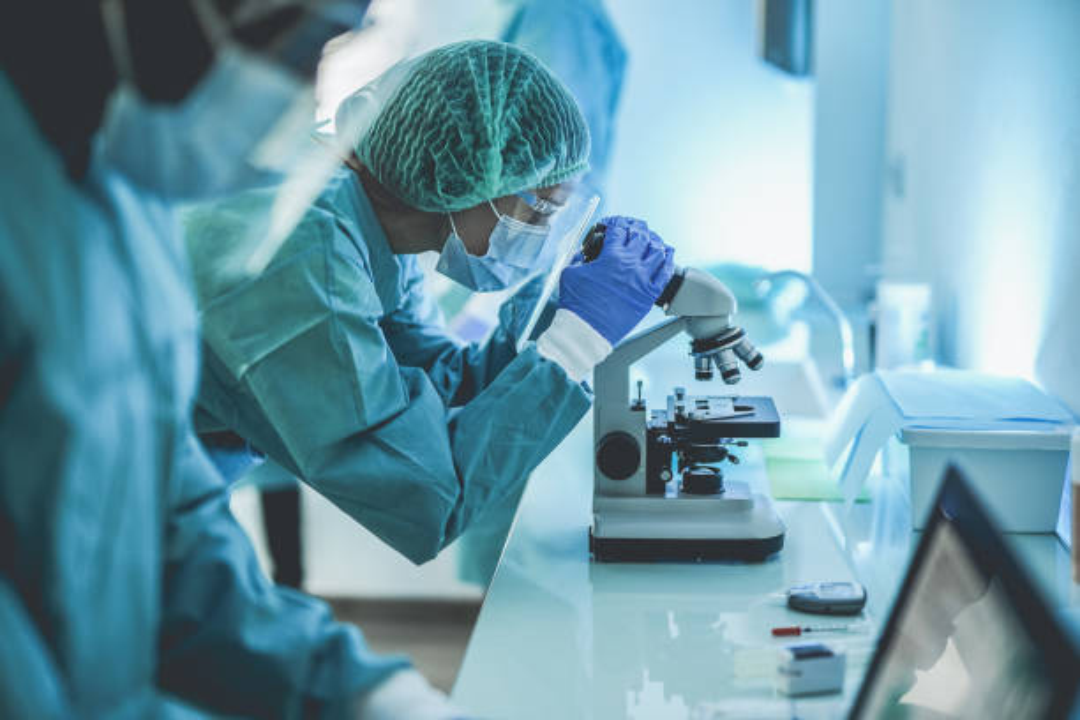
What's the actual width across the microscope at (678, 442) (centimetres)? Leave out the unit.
20.2
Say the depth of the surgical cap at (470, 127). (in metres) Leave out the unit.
1.711
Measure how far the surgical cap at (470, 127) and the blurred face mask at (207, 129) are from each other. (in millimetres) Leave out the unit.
584
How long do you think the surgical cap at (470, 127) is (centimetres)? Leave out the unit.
26.3
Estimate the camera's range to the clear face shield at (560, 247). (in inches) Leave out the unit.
73.2
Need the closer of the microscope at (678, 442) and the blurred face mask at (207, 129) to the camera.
blurred face mask
